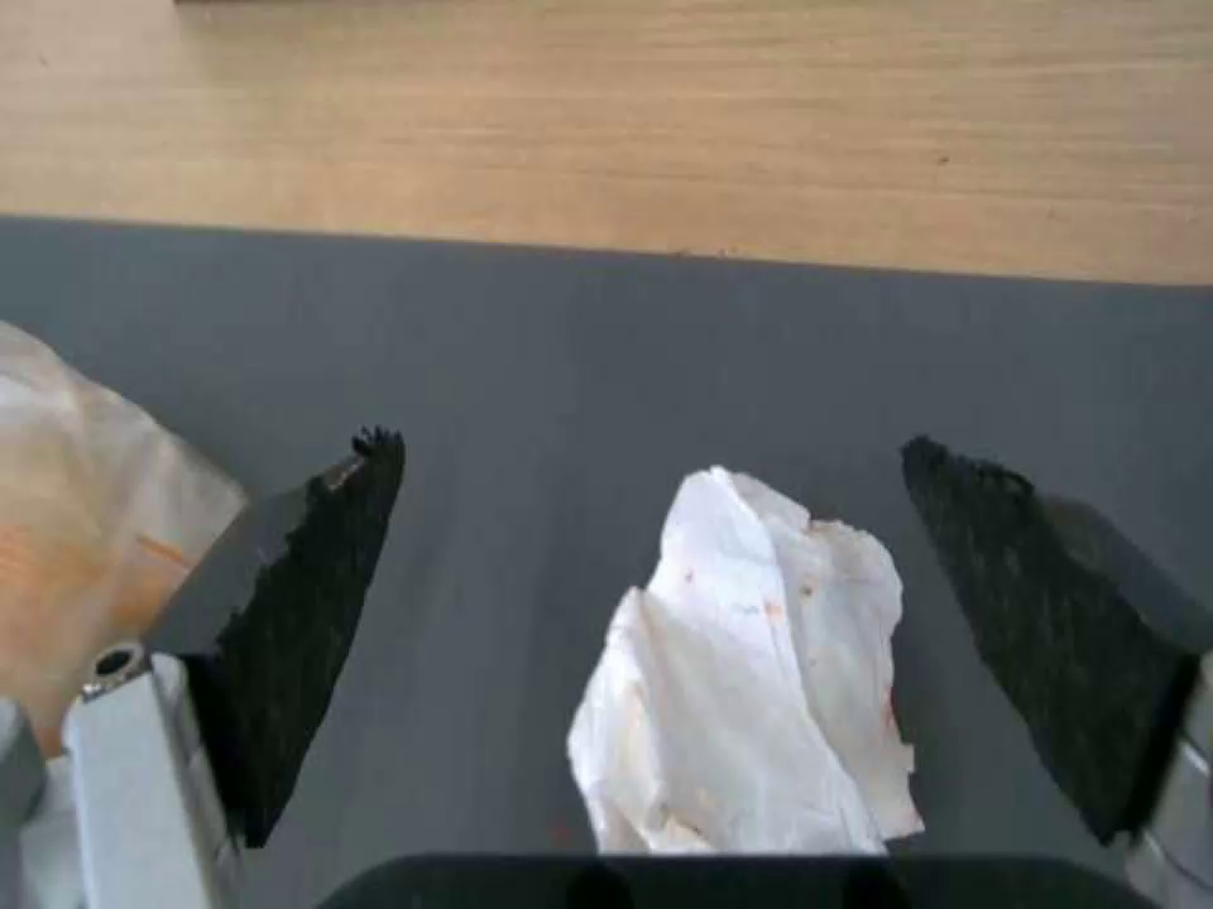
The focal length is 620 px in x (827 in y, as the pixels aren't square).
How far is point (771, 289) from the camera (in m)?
0.203
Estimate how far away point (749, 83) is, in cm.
26.1
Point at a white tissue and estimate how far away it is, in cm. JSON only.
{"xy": [734, 730], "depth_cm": 11.6}
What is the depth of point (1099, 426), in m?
0.175
